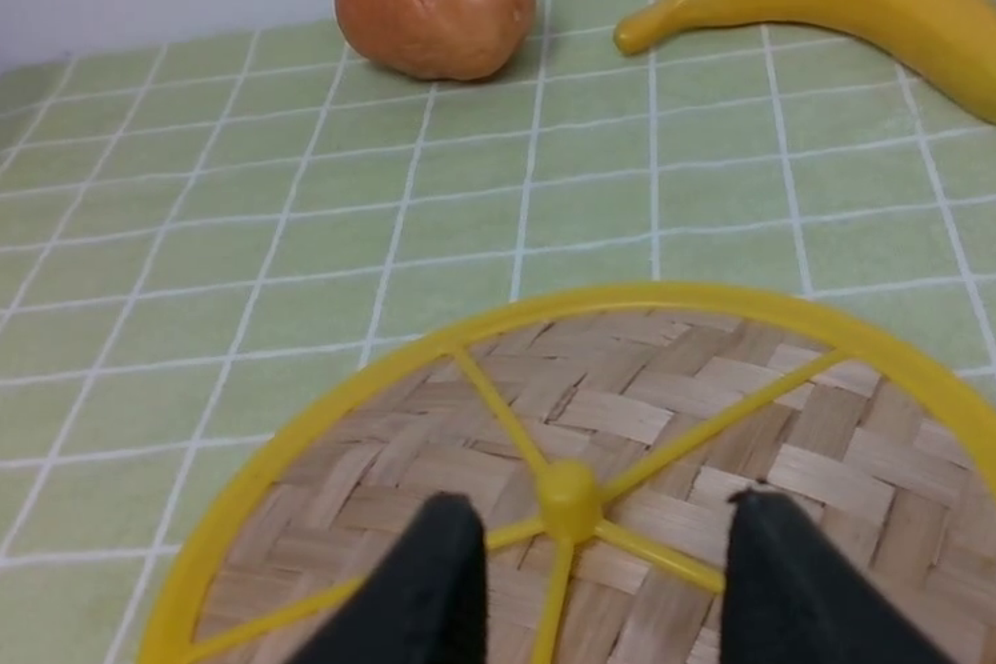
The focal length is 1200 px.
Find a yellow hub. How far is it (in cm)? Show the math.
Location: (570, 495)
Opposite edges: (563, 461), (579, 543)
Apparent span = √((579 − 563)² + (543 − 461)²) = 84 px
Physical span ≈ 1.9 cm
Depth = focal length × physical span / apparent span = 1200 × 1.9 / 84 = 27.1 cm
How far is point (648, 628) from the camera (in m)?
0.26
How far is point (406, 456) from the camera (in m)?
0.31
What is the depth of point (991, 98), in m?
0.38
